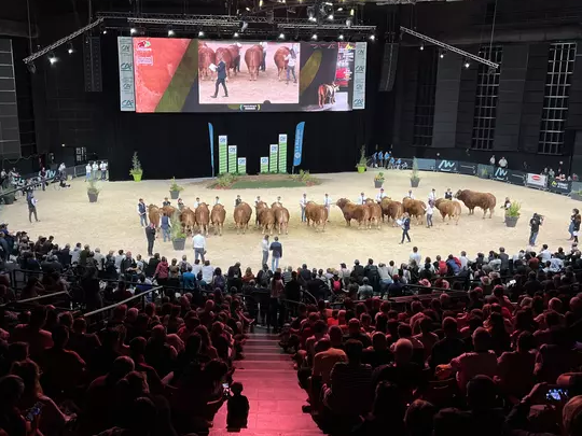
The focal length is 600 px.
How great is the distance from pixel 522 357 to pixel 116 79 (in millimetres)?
33241

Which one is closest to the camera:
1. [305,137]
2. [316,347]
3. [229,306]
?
[316,347]

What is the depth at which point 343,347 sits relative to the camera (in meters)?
6.30

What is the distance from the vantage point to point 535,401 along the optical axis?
4856 mm

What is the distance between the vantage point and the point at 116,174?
3600cm

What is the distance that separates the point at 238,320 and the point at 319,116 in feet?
99.9

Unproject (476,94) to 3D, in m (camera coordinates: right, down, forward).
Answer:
(12.14, -8.12, 40.12)

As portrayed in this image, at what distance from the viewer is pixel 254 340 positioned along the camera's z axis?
38.9 ft

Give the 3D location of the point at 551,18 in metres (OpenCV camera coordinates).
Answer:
(14.79, -11.36, 35.23)

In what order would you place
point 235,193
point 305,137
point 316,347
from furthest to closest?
point 305,137 → point 235,193 → point 316,347

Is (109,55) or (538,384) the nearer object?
(538,384)

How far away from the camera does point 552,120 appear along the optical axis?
37.0m

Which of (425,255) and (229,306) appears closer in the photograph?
(229,306)

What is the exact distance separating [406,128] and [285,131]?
32.0 feet

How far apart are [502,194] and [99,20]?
887 inches

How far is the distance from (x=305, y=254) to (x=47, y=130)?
73.2 ft

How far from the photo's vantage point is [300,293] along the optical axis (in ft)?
44.8

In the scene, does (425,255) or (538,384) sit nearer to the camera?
(538,384)

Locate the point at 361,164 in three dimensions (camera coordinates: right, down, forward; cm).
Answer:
(470, -360, 4041)

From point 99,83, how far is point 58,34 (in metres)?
5.54

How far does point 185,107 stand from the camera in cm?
3469

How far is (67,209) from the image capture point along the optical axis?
26.9 m

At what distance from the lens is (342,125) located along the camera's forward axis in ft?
133
